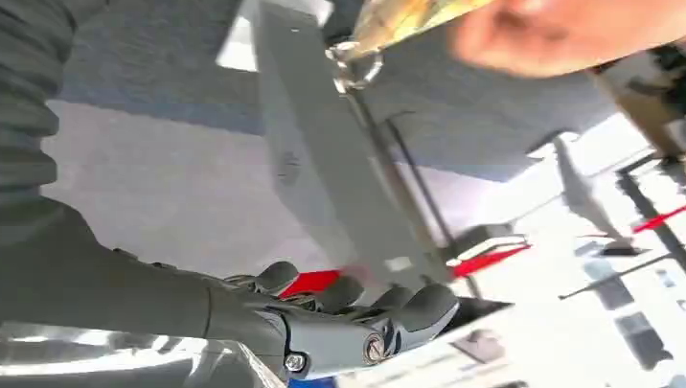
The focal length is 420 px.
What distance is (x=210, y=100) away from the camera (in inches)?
56.96

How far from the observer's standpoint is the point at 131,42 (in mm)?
1138

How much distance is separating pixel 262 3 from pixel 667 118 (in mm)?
1540

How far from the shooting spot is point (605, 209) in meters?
2.739

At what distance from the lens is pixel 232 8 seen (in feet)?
3.826

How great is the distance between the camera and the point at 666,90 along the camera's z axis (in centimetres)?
151.6

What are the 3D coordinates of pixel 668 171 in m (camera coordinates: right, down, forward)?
(1.159, -0.082, 1.495)

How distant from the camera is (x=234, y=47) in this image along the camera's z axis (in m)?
1.253

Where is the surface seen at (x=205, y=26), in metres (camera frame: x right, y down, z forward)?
(-0.396, -0.483, 1.183)

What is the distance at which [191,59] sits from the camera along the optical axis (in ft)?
4.152

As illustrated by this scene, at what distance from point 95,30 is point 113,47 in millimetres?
69

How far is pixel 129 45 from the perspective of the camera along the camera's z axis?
3.749ft

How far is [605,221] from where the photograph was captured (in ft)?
8.914

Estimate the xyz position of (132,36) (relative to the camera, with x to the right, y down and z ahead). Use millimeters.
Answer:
(-579, -433, 1123)
